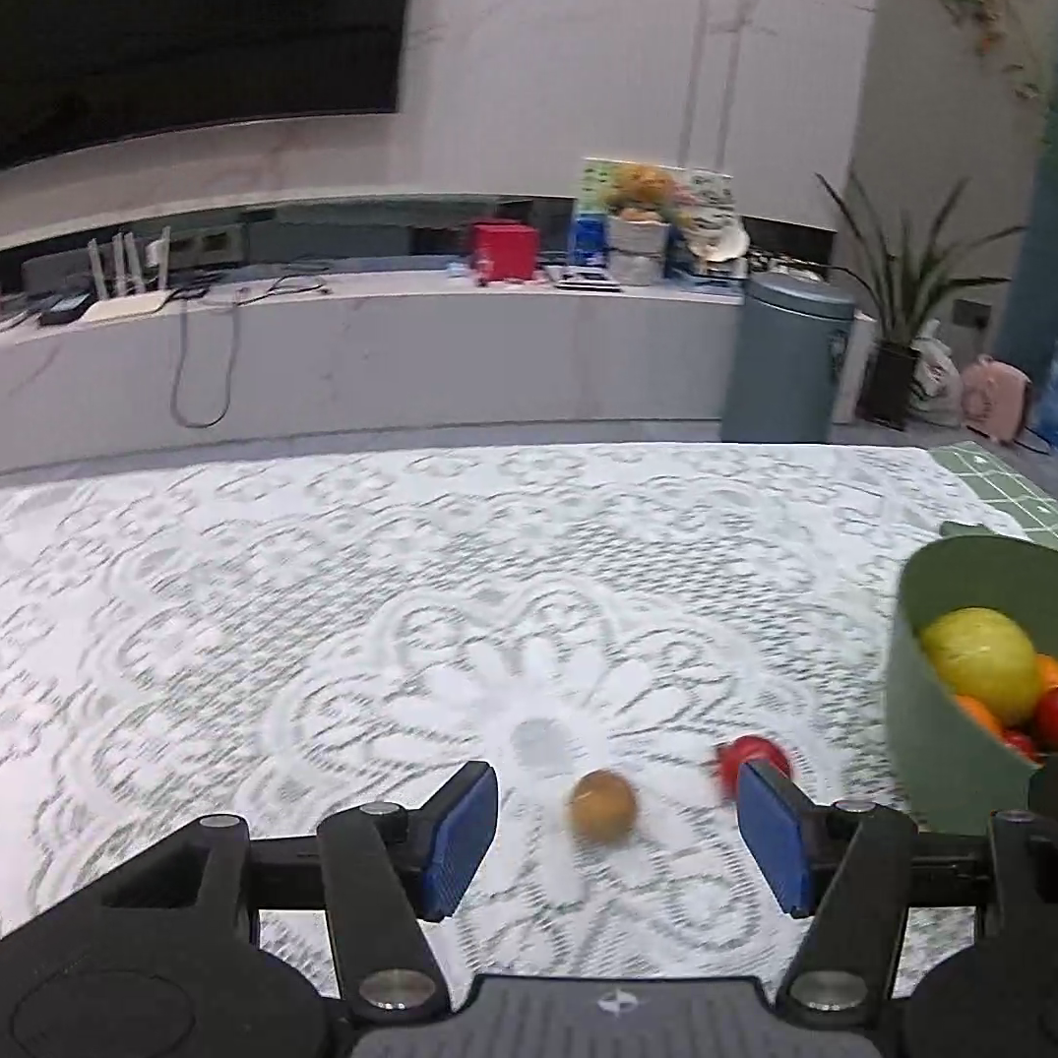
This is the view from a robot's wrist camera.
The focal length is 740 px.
From the image, the width of the small brown kiwi is estimated at 2.7 cm.
In this photo, of the counter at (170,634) and the green bowl, the more distant one is the counter.
